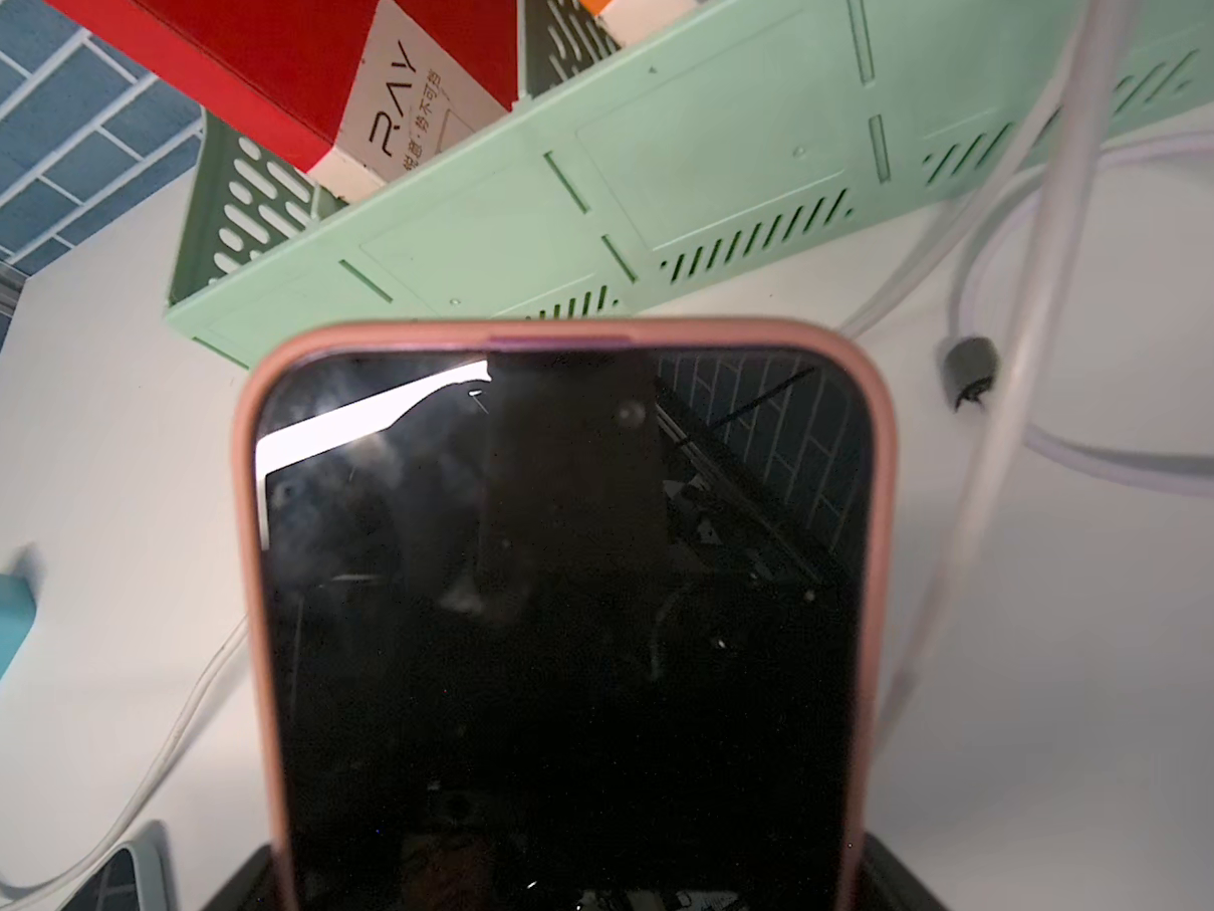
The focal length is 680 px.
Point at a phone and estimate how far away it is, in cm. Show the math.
Location: (568, 524)
Endpoints: (257, 689), (874, 689)
Apparent span = 874 - 257 = 617 px
Real span ≈ 7.1 cm
Distance = focal length × real span / apparent span = 680 × 7.1 / 617 = 7.8 cm
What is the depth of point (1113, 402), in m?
0.169
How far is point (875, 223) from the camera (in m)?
0.217
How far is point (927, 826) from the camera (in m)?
0.161
